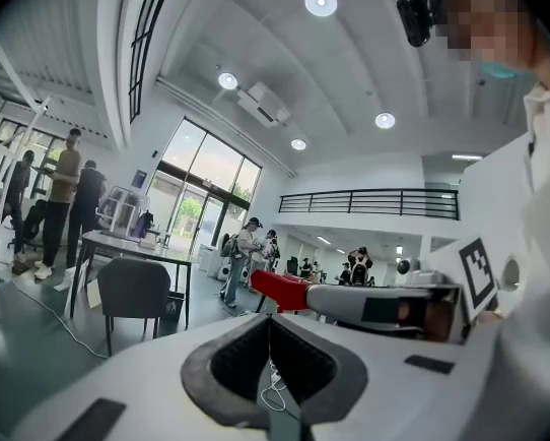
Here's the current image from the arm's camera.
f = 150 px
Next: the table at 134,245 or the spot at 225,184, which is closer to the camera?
The table at 134,245 is closer to the camera.

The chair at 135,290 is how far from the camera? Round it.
It's 63 centimetres away.

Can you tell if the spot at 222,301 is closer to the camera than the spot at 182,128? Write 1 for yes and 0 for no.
1

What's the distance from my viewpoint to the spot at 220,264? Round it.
413 centimetres from the camera.

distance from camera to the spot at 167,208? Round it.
Looks like 426 centimetres.

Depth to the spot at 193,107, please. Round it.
Approximately 411 centimetres.

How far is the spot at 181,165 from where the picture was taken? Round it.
445 centimetres or so.

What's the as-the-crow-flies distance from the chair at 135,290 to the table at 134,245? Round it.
Just about 88 centimetres.

